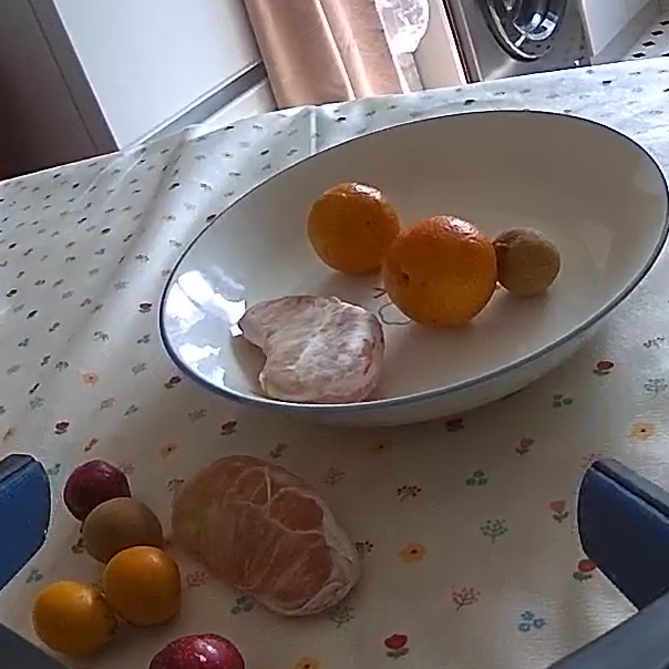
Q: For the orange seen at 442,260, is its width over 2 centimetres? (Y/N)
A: Y
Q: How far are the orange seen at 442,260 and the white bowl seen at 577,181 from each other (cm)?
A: 8.8 centimetres
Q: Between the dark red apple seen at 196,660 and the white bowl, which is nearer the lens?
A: the dark red apple
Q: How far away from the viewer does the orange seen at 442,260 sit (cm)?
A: 29.9 centimetres
